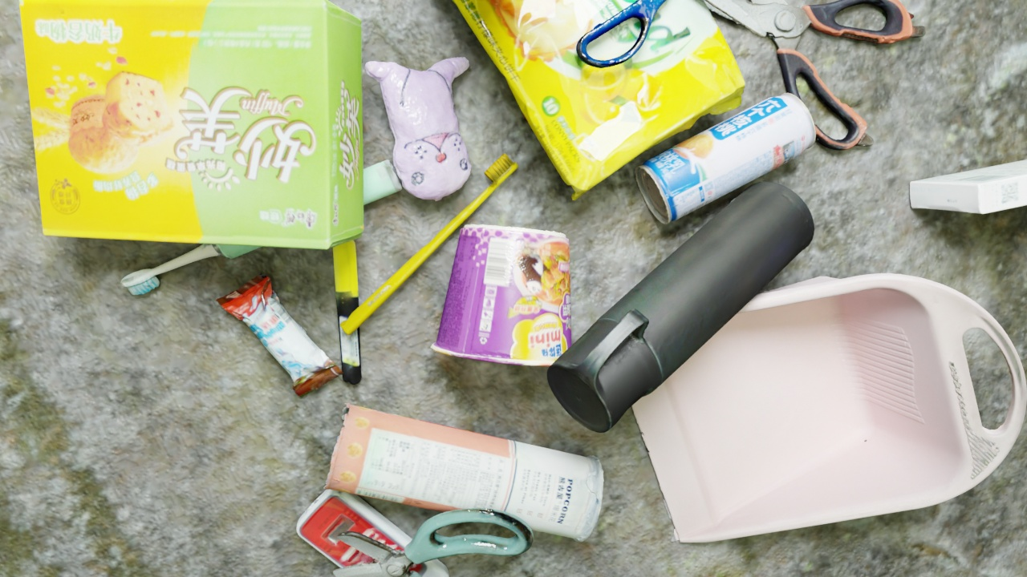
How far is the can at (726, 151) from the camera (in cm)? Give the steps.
Opposite edges: (643, 198), (810, 112)
Actual span parallel to the image plane: about 15.0 cm
Span in the image = sqrt((810 - 643)^2 + (198 - 112)^2) = 188 px
Focal length: about 740 px
Depth = focal length * actual span / span in the image = 740 * 15.0 / 188 = 59.0 cm
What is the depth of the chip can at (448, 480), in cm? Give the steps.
Opposite edges: (333, 447), (601, 506)
Actual span parallel to the image plane: about 22.3 cm
Span in the image = sqrt((601 - 333)^2 + (506 - 447)^2) = 274 px
Depth = focal length * actual span / span in the image = 740 * 22.3 / 274 = 60.2 cm
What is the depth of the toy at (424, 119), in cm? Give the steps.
Opposite edges: (439, 61), (439, 200)
Actual span parallel to the image plane: about 10.6 cm
Span in the image = 200 - 61 = 139 px
Depth = focal length * actual span / span in the image = 740 * 10.6 / 139 = 56.4 cm
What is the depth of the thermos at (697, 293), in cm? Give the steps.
Opposite edges: (566, 409), (800, 197)
Actual span parallel to the image plane: about 23.2 cm
Span in the image = sqrt((800 - 566)^2 + (409 - 197)^2) = 316 px
Depth = focal length * actual span / span in the image = 740 * 23.2 / 316 = 54.3 cm
